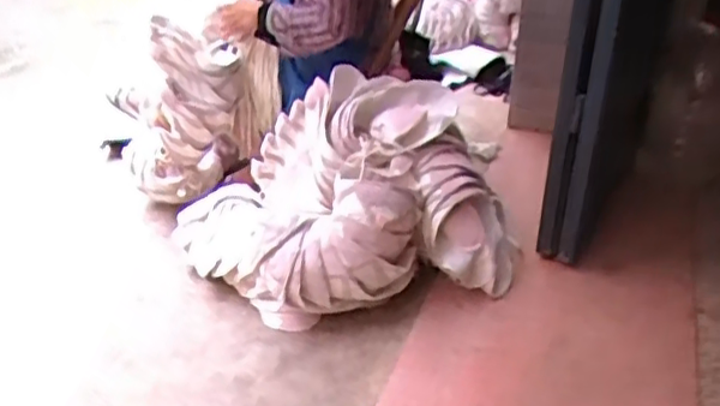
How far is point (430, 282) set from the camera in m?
1.49

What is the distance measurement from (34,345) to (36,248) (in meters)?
0.57

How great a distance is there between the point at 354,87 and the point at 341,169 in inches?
8.69

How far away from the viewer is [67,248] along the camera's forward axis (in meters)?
1.93

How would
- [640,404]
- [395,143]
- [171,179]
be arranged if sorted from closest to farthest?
[640,404] < [395,143] < [171,179]

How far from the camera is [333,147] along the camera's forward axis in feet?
4.74

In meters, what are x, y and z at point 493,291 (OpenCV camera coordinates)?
(0.279, 0.184, 1.494)

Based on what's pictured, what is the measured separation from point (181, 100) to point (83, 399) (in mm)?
678

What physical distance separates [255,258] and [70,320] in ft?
1.58

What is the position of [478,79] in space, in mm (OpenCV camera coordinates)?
(437, -454, 2643)

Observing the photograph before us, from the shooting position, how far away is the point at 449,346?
1.33 meters

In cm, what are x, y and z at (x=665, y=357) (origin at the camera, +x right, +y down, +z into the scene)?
(55.6, 28.1, 130.1)

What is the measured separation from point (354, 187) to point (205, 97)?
505 mm

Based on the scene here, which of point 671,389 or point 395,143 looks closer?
point 671,389

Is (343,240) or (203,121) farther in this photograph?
(203,121)

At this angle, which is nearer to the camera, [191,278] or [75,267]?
[191,278]

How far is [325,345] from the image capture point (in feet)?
4.53

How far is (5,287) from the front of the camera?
182.0 cm

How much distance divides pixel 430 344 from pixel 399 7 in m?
0.79

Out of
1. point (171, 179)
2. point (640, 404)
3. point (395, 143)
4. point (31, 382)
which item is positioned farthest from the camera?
point (171, 179)

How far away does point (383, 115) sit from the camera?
151.7 cm

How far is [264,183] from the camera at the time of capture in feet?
5.15

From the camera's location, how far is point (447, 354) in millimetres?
1313
